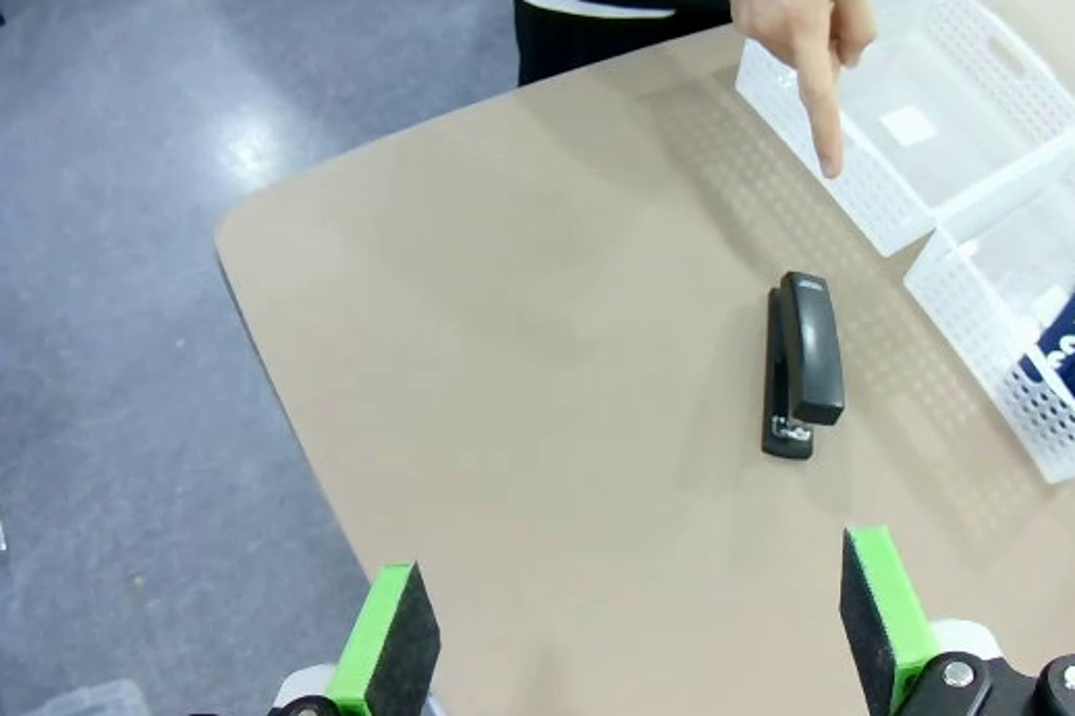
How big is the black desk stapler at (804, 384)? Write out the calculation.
Real size ≈ 11.7 cm
Edges: (801, 459), (809, 277)
Size in the image = √((809 − 801)² + (459 − 277)²) = 182 px
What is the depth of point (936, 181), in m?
0.59
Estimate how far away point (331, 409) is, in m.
0.43
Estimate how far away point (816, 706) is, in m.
0.39
